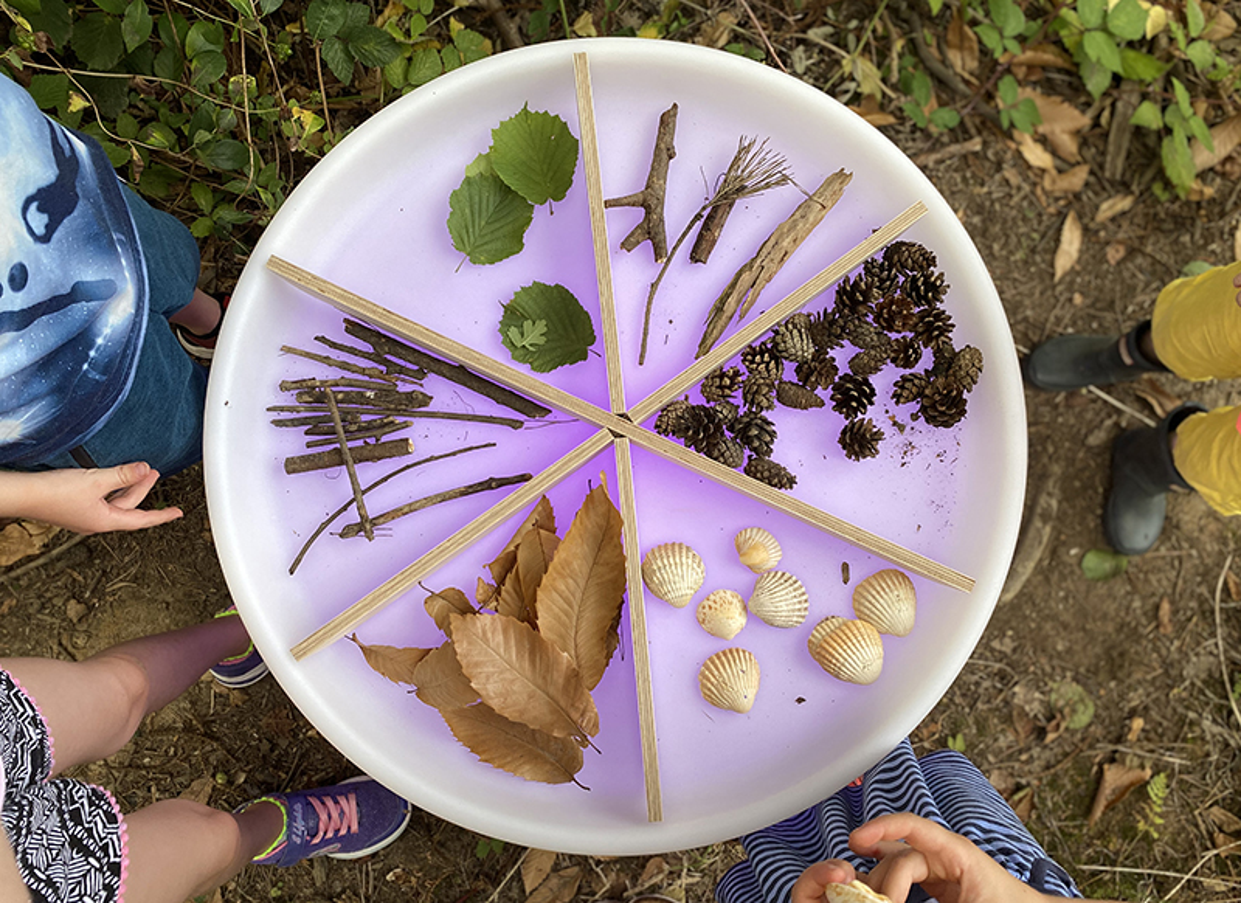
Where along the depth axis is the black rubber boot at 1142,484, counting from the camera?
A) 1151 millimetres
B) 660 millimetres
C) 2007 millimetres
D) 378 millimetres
A
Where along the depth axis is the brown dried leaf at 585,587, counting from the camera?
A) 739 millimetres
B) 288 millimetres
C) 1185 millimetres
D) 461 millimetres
A
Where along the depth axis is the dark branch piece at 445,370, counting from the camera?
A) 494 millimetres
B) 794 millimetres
B
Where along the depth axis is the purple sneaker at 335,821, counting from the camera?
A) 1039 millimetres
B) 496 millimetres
A
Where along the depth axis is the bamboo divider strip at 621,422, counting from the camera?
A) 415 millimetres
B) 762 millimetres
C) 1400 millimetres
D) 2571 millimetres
B
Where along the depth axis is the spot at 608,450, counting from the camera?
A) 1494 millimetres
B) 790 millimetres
B
